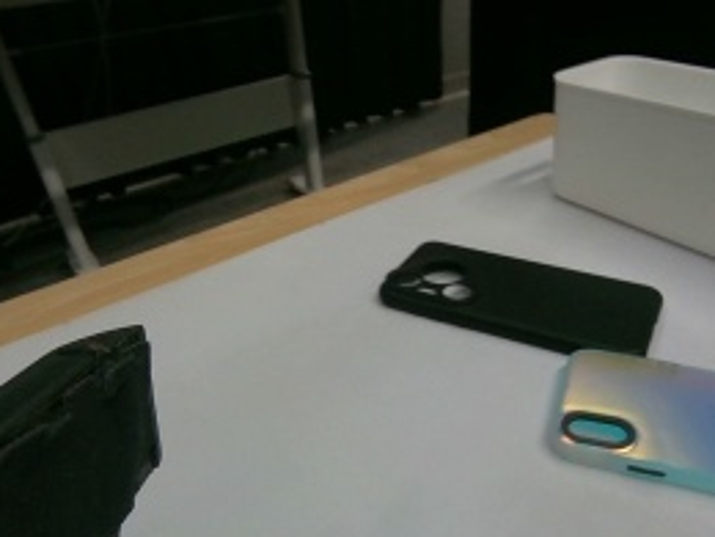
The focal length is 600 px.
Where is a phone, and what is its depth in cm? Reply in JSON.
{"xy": [556, 309], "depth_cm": 35.4}
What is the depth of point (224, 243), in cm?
50.2
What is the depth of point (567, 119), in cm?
44.7
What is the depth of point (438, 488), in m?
0.266
